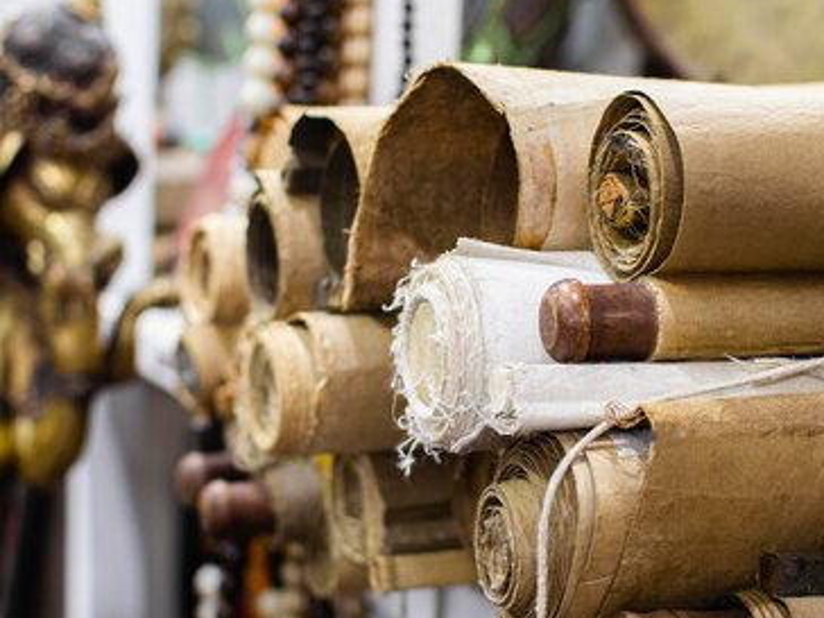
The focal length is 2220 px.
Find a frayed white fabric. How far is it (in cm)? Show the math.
Position in the image: (469, 336)
Edge pixels: (404, 456), (524, 250)
Span in the image = √((524 − 404)² + (456 − 250)²) = 238 px
Physical span ≈ 9.1 cm
Distance from the camera = focal length × physical span ÷ span in the image = 2220 × 9.1 ÷ 238 = 84.9 cm
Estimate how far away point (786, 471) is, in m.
0.82
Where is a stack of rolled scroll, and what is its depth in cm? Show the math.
Position in the image: (320, 374)
Edge pixels: (270, 148), (374, 587)
Span in the image = √((374 − 270)² + (587 − 148)²) = 451 px
Physical span ≈ 20.7 cm
Distance from the camera = focal length × physical span ÷ span in the image = 2220 × 20.7 ÷ 451 = 101.9 cm
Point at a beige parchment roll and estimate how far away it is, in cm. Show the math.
Position in the image: (474, 170)
Edge pixels: (347, 256), (614, 78)
Span in the image = √((614 − 347)² + (256 − 78)²) = 321 px
Physical span ≈ 13.6 cm
Distance from the camera = focal length × physical span ÷ span in the image = 2220 × 13.6 ÷ 321 = 94.1 cm
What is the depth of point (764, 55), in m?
1.31
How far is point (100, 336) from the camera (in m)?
1.70
